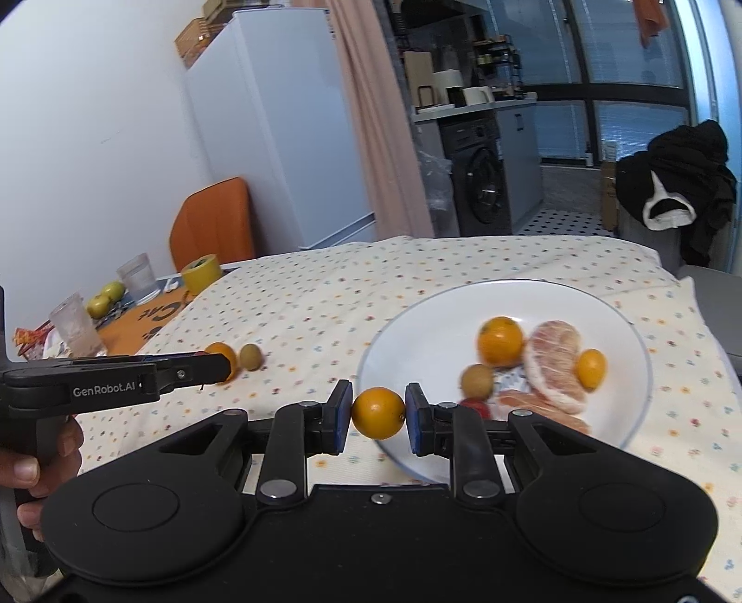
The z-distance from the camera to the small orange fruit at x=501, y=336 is 242 millimeters.
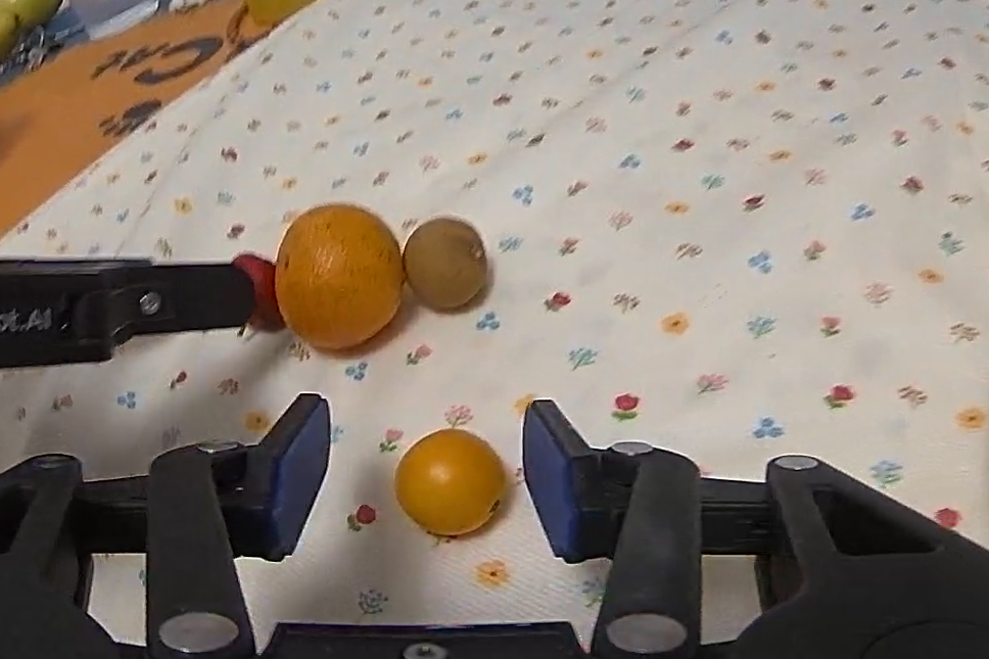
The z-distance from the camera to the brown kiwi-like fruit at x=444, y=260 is 226 millimeters.
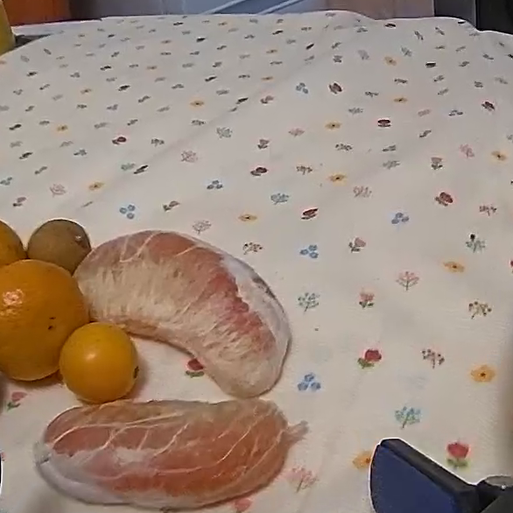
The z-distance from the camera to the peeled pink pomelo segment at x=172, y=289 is 221 millimeters.
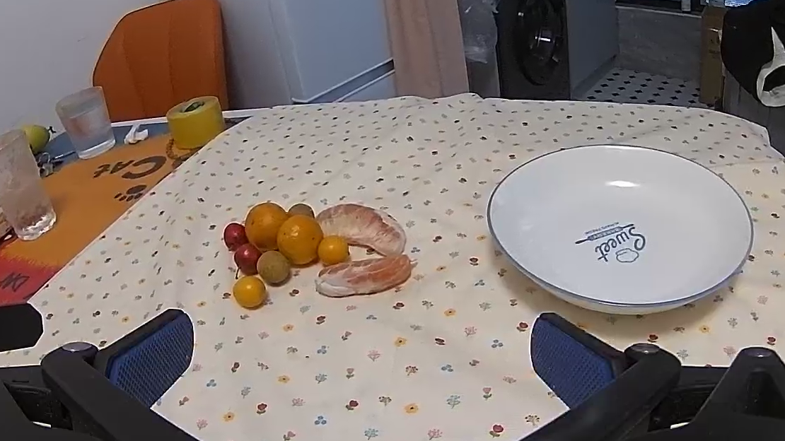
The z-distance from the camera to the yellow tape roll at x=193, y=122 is 705 millimeters.
